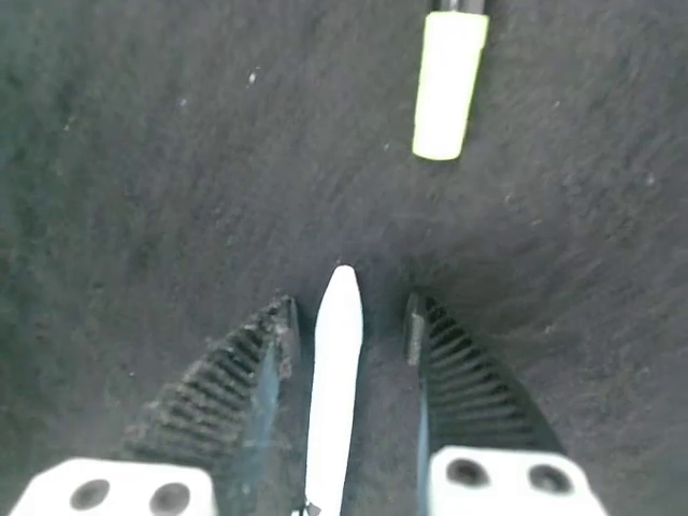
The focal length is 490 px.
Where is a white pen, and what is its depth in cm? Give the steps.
Location: (335, 367)
Edge pixels: (312, 389), (354, 392)
Apparent span = √((354 − 312)² + (392 − 389)²) = 42 px
Actual span ≈ 1.1 cm
Depth = focal length × actual span ÷ apparent span = 490 × 1.1 ÷ 42 = 12.8 cm
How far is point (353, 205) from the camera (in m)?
0.11
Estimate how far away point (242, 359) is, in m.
0.10
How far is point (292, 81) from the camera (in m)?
0.10
